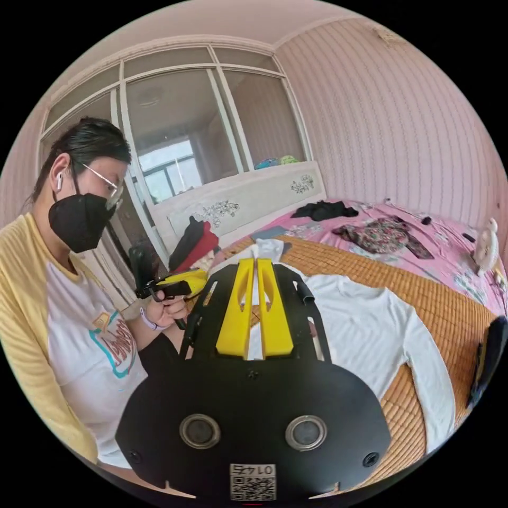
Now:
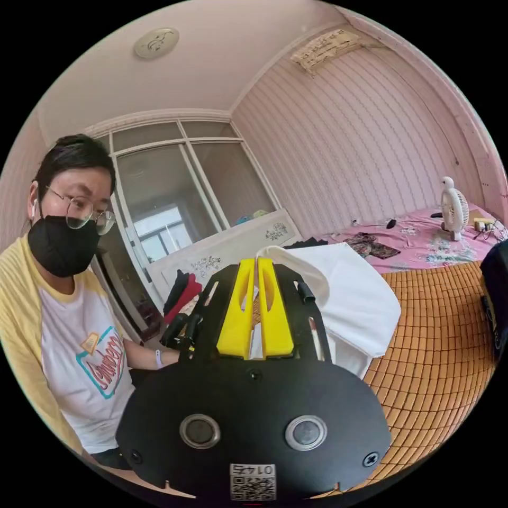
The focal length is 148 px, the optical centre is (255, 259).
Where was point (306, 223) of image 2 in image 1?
[336, 184]
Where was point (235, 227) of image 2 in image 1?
[258, 171]
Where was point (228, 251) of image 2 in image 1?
[248, 197]
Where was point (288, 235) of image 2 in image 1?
[314, 190]
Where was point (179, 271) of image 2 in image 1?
[191, 218]
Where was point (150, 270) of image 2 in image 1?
[153, 212]
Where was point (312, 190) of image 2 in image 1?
[352, 152]
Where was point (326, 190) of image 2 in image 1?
[368, 157]
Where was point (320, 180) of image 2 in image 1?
[365, 145]
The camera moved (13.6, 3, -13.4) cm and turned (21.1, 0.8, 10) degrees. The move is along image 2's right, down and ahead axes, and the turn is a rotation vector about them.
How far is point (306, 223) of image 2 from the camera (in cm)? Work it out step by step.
In image 1: (336, 184)
Lens distortion: too large to triangulate
Estimated depth: about 186.6 cm
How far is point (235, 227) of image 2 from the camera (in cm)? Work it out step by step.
In image 1: (258, 171)
Lens distortion: too large to triangulate
Estimated depth: about 152.1 cm
